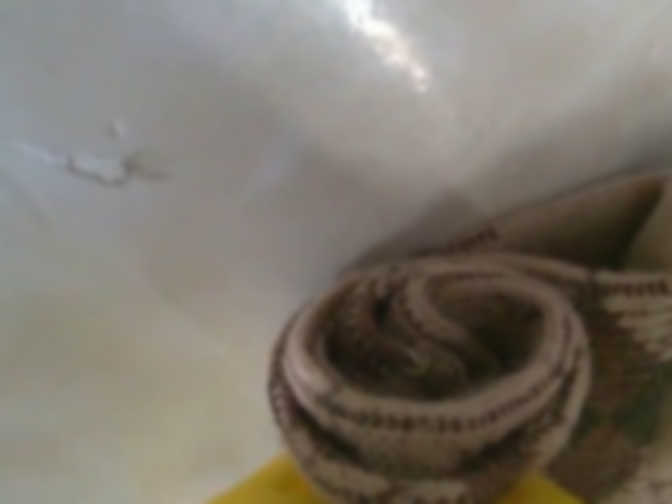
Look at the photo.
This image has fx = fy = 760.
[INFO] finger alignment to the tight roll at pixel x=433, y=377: Right by 0.4 cm, up by 1.9 cm.
